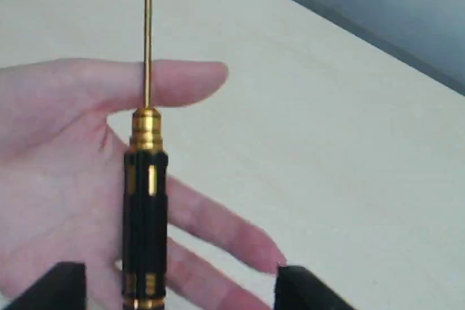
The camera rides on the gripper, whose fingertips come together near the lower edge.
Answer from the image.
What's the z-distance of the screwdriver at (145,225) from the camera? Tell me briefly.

Looks like 7 inches.

